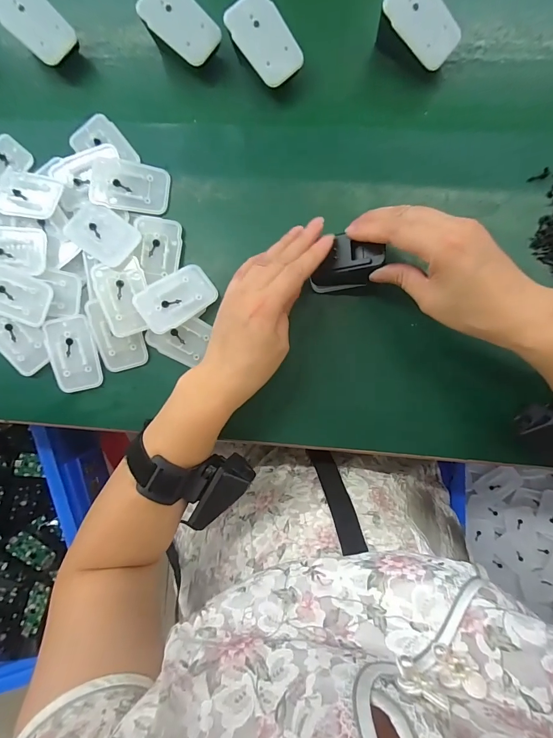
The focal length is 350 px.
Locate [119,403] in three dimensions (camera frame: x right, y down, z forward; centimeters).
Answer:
(-15.1, 3.4, 34.1)

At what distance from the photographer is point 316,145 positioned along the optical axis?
33.5cm

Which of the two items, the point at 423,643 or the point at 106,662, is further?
the point at 106,662

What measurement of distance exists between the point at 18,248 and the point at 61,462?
28.0 centimetres

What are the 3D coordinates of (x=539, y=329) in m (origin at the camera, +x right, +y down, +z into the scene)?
(0.170, -0.026, 0.229)

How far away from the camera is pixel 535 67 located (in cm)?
32.0

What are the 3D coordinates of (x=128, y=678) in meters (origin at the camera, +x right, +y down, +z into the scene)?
(-0.088, 0.185, 0.211)

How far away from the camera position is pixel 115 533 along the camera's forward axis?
0.907ft

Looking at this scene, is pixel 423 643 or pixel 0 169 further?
pixel 0 169

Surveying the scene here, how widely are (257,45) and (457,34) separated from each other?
0.170 meters

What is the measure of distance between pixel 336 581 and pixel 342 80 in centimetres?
42.6

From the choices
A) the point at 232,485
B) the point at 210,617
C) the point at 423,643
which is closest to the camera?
the point at 423,643

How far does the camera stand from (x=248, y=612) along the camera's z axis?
0.230 meters

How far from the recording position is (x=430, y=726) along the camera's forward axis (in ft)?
0.490

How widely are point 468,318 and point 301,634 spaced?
23.0cm

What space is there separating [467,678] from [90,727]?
0.197 metres

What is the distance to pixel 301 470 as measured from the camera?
1.331 ft

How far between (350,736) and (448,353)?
0.866 ft

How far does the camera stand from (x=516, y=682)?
0.179m

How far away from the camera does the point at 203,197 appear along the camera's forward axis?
332mm

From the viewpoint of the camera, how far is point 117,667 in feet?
0.761

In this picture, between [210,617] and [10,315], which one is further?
[10,315]

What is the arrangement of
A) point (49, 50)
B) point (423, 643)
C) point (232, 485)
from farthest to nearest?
point (49, 50) → point (232, 485) → point (423, 643)
